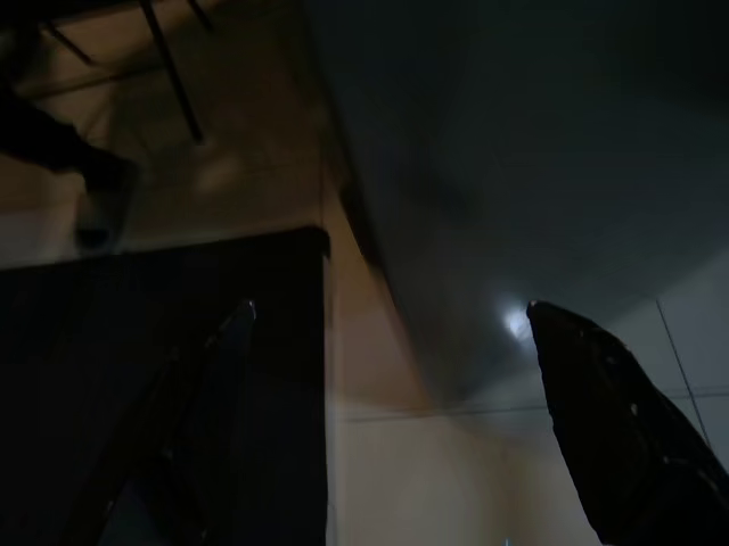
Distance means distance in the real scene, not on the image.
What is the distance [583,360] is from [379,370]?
0.727 m

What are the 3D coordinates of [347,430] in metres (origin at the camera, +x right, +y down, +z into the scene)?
(-0.034, 0.261, 0.763)

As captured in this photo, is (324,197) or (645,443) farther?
(324,197)

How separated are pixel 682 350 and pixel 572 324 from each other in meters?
0.802

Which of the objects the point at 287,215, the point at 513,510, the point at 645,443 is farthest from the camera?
the point at 287,215

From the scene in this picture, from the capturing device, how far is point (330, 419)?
2.542 feet

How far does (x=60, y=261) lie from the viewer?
3.432 ft

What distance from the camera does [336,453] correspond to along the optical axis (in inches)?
29.58

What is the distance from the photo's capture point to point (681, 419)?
73mm

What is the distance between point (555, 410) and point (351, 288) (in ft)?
2.524

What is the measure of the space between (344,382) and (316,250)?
26.6cm

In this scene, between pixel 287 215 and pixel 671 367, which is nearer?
pixel 671 367

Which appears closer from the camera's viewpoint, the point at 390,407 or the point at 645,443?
the point at 645,443

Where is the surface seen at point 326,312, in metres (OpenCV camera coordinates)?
(-0.078, 0.074, 0.855)

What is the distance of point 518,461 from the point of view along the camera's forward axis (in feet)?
2.306

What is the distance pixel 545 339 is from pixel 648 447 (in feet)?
0.122

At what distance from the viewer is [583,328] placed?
3.56 inches

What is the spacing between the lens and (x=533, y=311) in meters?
0.111

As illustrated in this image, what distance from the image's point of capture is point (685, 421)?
73mm

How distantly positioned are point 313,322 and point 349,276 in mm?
108

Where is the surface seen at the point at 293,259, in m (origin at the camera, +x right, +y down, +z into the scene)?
(-0.148, -0.024, 0.912)

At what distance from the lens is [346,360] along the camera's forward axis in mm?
813

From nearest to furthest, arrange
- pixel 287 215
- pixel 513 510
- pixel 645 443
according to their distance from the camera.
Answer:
1. pixel 645 443
2. pixel 513 510
3. pixel 287 215
